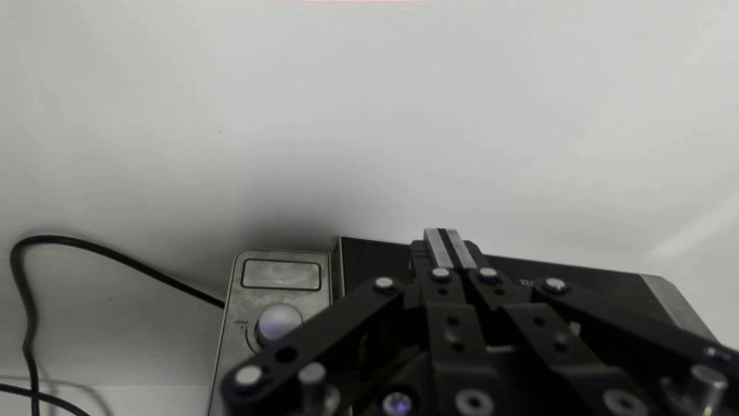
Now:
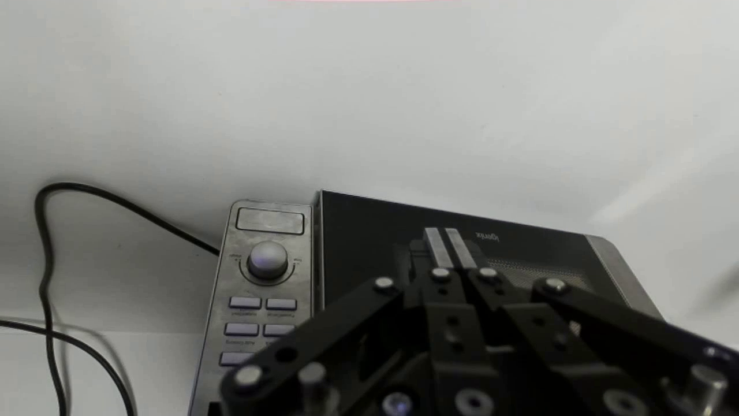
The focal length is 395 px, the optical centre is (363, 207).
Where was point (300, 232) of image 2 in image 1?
[316, 287]
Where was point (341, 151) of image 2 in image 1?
[363, 192]
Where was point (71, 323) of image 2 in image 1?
[60, 378]
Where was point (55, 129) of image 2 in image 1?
[29, 177]
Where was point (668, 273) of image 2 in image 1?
[727, 310]
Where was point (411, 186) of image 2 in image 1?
hidden
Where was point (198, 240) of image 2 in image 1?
[199, 291]
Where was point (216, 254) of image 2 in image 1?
[221, 308]
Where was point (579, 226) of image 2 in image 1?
[633, 265]
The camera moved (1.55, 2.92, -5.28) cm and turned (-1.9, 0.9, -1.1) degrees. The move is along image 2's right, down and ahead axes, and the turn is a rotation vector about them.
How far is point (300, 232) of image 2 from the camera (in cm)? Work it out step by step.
In image 1: (316, 287)
Lens distortion: small
Corrected for the turn = (316, 287) rotated by (1.9, -0.9, 1.1) degrees = (309, 273)
Shift in y = 273 − 232 = 41 px
Pixels from centre = 273 − 207 = 66 px
Depth = (focal length × move down − pixels from centre × move ahead) / shift = (395 × 2.92 − 66 × (-5.28)) / 41 = (1153.4 − (-348.48)) / 41 = 1501.88 / 41 = 36.6 cm
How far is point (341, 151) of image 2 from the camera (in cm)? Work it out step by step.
In image 1: (363, 192)
Lens distortion: small
Corrected for the turn = (363, 192) rotated by (1.9, -0.9, 1.1) degrees = (357, 179)
Shift in y = 179 − 151 = 28 px
Pixels from centre = 179 − 207 = -28 px
Depth = (focal length × move down − pixels from centre × move ahead) / shift = (395 × 2.92 − (-28) × (-5.28)) / 28 = (1153.4 − 147.84) / 28 = 1005.56 / 28 = 35.9 cm
